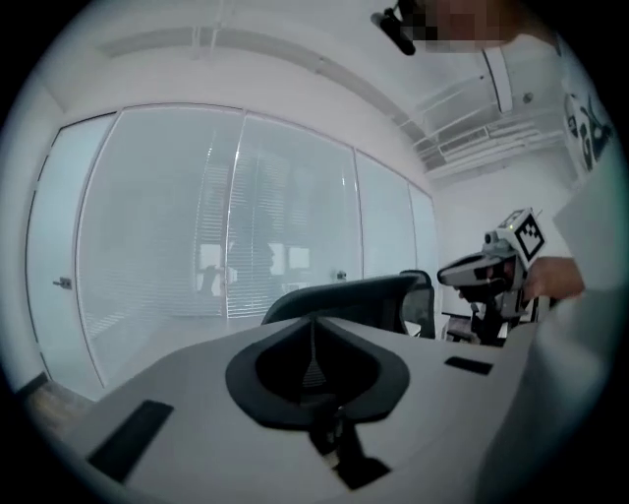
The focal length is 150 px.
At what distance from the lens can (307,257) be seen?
1035 millimetres

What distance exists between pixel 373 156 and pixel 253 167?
1.436 meters

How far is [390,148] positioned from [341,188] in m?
1.424

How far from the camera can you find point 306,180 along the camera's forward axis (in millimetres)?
1075

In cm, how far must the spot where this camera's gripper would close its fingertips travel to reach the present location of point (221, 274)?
86.2

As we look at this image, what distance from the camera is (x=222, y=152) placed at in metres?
0.791

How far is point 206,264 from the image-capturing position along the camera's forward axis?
0.737m

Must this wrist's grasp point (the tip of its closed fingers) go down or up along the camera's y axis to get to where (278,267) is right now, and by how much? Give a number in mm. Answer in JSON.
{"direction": "down", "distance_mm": 60}

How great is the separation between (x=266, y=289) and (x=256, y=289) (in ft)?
0.220

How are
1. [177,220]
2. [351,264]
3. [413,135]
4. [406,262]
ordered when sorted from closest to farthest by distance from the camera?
[177,220], [351,264], [406,262], [413,135]

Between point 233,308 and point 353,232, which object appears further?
point 353,232

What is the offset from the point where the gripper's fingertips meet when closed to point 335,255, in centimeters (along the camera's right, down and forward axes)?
(15.9, -0.8, 104.4)

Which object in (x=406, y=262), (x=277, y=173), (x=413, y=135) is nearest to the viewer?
(x=277, y=173)

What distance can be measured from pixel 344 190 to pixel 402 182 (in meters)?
1.222

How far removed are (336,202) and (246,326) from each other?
3.688 ft

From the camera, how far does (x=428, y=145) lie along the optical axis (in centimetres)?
211.7

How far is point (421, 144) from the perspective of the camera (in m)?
2.201

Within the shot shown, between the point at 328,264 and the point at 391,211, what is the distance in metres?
1.092

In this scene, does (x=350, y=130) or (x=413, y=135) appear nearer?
(x=350, y=130)

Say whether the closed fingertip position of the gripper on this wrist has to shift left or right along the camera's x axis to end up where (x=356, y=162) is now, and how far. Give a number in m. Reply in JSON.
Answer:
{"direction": "right", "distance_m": 0.424}

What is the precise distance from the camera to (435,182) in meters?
2.492

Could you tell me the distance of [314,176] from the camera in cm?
111.6

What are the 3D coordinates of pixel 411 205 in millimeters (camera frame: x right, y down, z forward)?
(1408, -645, 1885)

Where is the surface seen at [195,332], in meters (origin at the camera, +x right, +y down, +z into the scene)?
(-0.691, 0.479, 0.656)

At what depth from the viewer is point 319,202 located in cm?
112.0

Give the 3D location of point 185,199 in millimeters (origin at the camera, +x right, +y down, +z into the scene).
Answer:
(-760, -297, 686)

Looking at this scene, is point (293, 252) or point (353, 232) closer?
point (293, 252)
